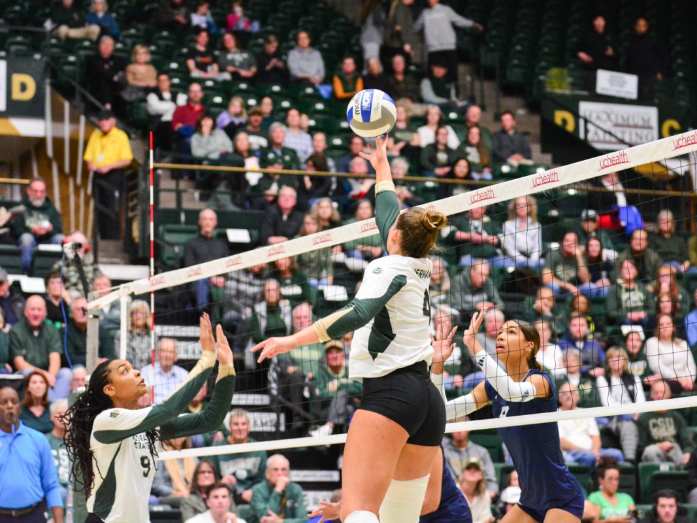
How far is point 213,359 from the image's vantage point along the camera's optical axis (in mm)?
6211

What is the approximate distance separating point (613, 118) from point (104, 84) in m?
8.99

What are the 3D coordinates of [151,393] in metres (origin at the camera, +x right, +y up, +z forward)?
(-1.74, -1.16, 9.89)

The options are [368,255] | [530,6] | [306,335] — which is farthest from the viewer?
[530,6]

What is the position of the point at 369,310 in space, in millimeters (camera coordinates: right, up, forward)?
(102, -237, 5465)

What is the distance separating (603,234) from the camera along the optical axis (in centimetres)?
1578

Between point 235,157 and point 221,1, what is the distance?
6.12 meters

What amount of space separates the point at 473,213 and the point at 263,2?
29.8 feet

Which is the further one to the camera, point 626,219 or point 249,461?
point 626,219

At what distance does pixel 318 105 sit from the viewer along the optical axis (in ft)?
59.3

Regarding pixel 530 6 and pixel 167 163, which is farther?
pixel 530 6

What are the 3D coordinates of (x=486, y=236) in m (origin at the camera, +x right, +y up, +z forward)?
(1.87, 0.34, 15.31)

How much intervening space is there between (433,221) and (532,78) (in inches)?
622

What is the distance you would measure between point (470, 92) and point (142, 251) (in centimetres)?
823

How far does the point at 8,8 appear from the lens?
1842cm

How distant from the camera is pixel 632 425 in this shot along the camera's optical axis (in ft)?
42.1

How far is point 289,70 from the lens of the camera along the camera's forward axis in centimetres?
1898

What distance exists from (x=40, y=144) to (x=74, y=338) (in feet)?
27.3

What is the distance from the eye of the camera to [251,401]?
12.4 m

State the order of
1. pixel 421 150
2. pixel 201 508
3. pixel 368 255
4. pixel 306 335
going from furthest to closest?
pixel 421 150 > pixel 368 255 > pixel 201 508 > pixel 306 335

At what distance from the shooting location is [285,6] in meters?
21.2

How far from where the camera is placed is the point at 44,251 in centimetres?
1374
